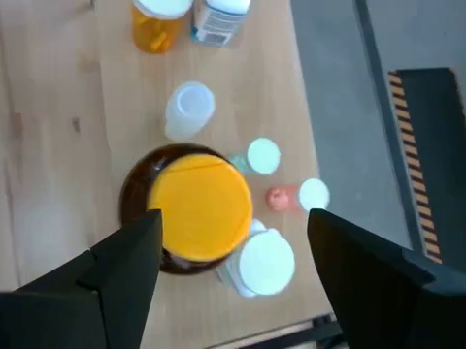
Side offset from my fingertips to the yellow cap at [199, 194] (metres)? left by 0.017 metres
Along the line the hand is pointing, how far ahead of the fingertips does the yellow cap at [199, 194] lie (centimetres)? 3.2 centimetres
